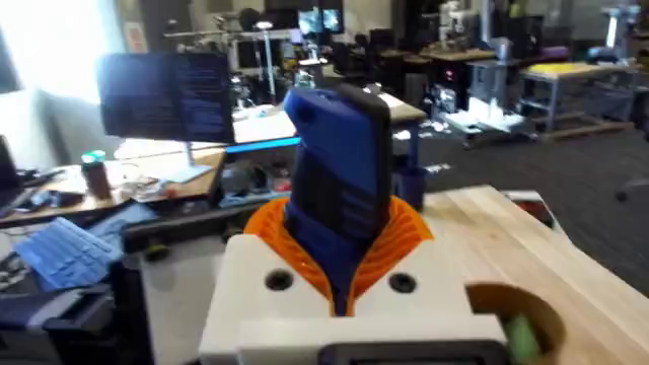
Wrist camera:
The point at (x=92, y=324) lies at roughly 331 mm from the camera.
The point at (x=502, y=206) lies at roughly 898 mm from the camera.
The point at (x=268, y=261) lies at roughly 121 mm from the camera.
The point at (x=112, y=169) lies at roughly 1663 mm from the camera.
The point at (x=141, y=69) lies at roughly 1422 mm from the camera.
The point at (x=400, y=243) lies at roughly 133 mm from the camera.
